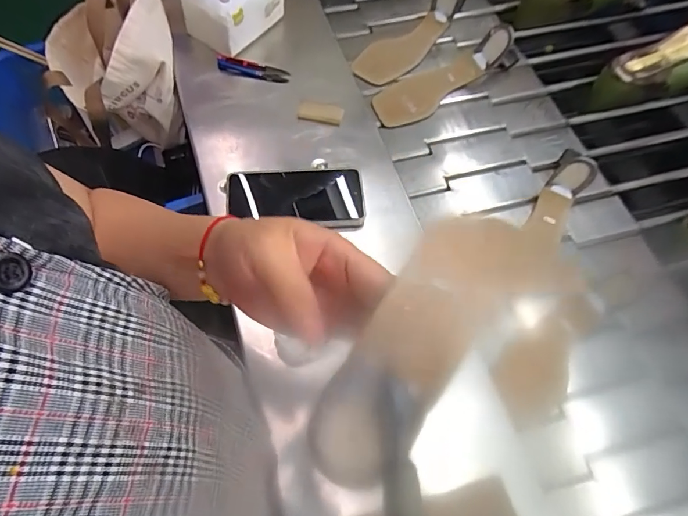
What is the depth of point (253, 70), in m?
0.59
